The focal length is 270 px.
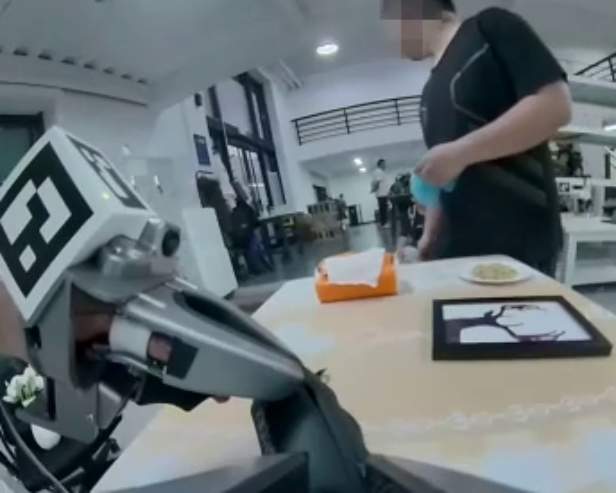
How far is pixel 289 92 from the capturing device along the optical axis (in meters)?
5.05

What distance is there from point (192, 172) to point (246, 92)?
2.67 metres

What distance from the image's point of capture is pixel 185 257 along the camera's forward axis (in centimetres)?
264.5

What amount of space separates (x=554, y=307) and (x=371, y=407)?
11.97 inches

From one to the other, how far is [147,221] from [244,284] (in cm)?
347.8

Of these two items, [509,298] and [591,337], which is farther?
[509,298]

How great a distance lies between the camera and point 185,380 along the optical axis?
0.12 m

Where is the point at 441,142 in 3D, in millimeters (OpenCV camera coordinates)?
(340, -291, 677)

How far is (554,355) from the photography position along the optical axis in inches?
7.66

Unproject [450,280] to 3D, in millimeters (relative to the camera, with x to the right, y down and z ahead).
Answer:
(283, 58, 493)

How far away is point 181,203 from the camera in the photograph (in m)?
2.78

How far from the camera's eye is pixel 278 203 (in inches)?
206.55

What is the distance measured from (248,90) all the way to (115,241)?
5.63m

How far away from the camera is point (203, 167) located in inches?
149.31

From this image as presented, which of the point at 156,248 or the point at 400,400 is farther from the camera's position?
the point at 400,400

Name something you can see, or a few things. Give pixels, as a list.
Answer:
- case (321, 481)

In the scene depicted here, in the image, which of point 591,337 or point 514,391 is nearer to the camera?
point 514,391

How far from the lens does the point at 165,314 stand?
12.3 cm
